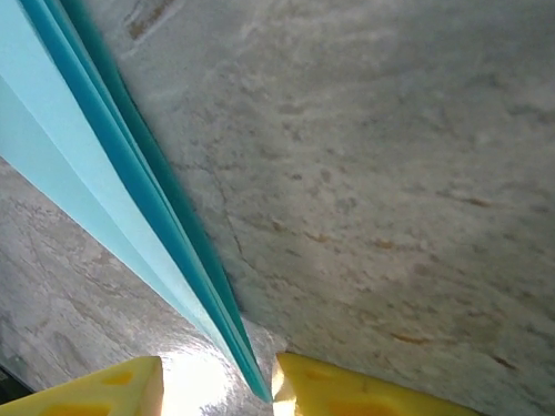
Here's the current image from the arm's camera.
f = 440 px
Looking through the wrist camera, the vertical separation between the gripper's forward line and the light-blue paper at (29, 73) is six centimetres up.
In this image, the light-blue paper sits on the gripper's left.
The fingertips would draw level with the light-blue paper after a forward move of four centimetres.
